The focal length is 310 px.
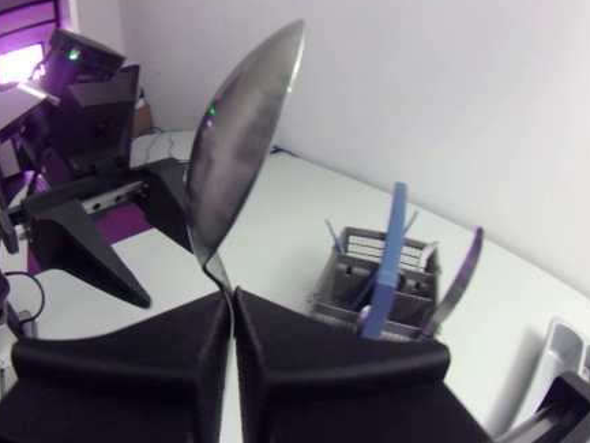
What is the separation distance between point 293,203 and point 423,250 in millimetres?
413

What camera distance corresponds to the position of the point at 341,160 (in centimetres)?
94.6

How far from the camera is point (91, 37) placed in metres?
1.829

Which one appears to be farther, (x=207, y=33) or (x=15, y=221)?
(x=207, y=33)

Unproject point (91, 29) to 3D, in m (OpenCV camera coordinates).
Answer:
(-1.599, -1.628, 1.792)

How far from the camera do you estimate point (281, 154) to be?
1.101 metres

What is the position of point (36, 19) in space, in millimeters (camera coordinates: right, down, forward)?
(-3269, -2756, 2348)

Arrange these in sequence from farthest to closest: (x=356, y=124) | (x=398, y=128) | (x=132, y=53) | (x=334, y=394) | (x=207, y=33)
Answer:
(x=132, y=53) > (x=207, y=33) > (x=356, y=124) > (x=398, y=128) > (x=334, y=394)

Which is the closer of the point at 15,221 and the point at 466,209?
the point at 15,221

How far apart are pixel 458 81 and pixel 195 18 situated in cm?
119.7

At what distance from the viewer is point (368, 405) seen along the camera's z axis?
42mm

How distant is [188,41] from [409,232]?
1358 mm

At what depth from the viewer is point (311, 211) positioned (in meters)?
0.750

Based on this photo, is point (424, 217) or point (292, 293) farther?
point (424, 217)

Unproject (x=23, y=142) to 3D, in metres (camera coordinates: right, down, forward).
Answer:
(-0.232, -0.070, 0.187)

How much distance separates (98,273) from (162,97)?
78.62 inches

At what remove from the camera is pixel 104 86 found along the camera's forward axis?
163mm

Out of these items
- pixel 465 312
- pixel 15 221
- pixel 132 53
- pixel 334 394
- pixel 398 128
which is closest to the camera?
pixel 334 394

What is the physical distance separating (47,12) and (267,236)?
4.586m

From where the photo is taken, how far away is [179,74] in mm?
1502

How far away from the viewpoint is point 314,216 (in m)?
0.729

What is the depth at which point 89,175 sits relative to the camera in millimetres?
174

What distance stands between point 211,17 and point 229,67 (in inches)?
10.19
